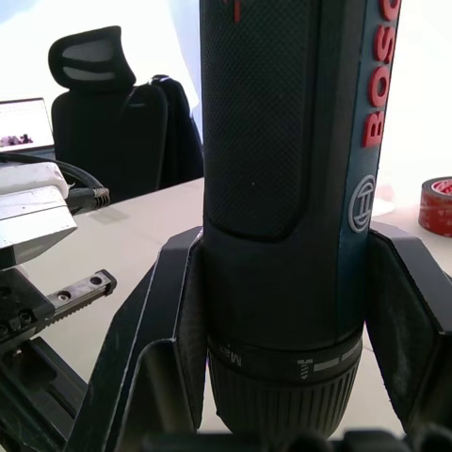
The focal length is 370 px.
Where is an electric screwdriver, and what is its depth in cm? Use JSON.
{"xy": [296, 71], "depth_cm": 5.9}
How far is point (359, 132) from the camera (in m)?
0.07
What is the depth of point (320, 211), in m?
0.07
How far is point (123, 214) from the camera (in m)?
0.63
